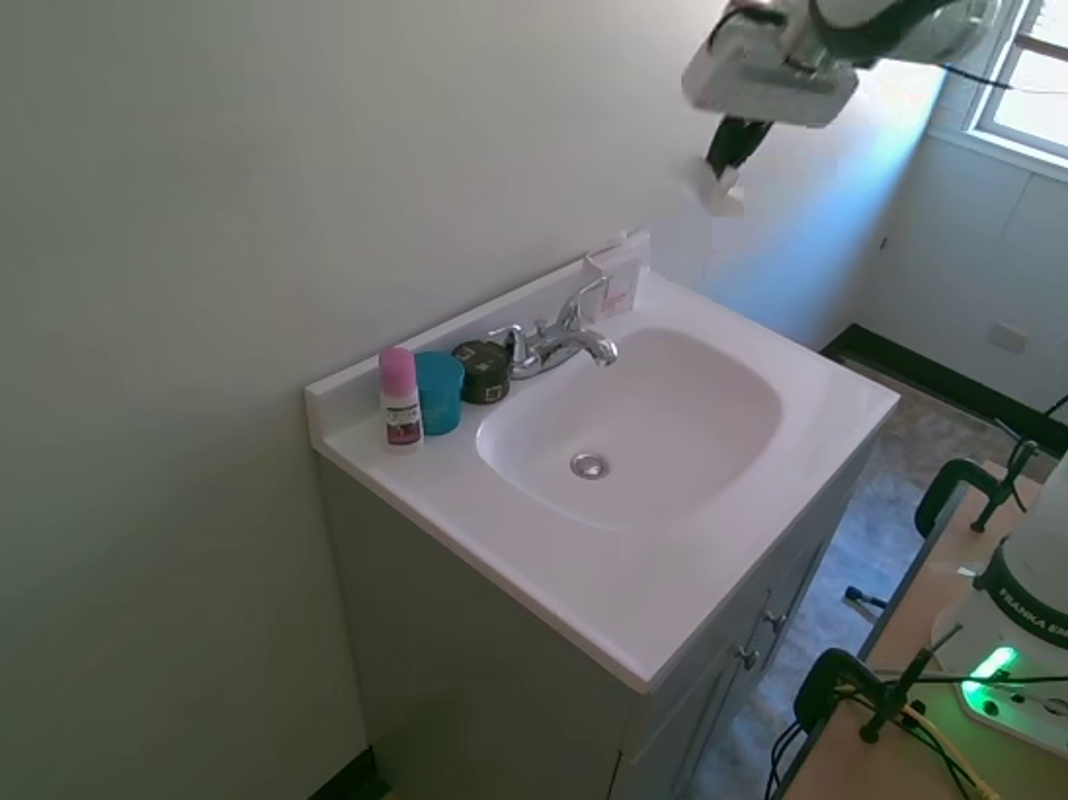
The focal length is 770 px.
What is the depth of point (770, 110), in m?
0.774
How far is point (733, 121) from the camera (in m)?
0.786
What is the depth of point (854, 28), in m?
0.571
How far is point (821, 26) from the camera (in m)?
0.594
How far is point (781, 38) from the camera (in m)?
0.702
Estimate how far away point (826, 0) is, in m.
0.576
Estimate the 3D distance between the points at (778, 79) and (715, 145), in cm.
9.7
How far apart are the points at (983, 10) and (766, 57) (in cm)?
18.4
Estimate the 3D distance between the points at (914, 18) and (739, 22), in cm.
18.3
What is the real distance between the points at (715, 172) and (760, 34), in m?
0.154
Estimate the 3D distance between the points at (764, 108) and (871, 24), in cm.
21.1
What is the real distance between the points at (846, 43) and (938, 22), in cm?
7.1
